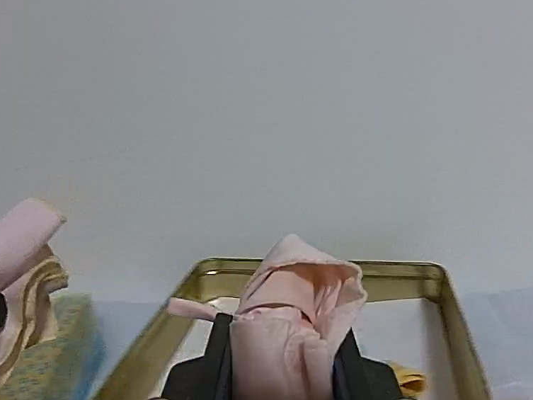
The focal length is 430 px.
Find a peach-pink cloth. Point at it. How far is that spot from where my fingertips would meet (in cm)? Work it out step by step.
Where the fingertips would meet: at (282, 328), depth: about 12.9 cm
Peach-pink cloth: at (301, 300), depth: about 10.7 cm
Ahead = object depth - fingertip depth = 10.7 - 12.9 = -2.2 cm
Right of the fingertips: about 0.5 cm
Down from the fingertips: about -1.3 cm
Straight-line distance = sqrt(ahead^2 + right^2 + down^2) = sqrt((-2.2)^2 + 0.5^2 + (-1.3)^2) = 2.6 cm
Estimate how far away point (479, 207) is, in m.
0.308
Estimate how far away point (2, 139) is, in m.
0.303
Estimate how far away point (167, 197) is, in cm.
31.6
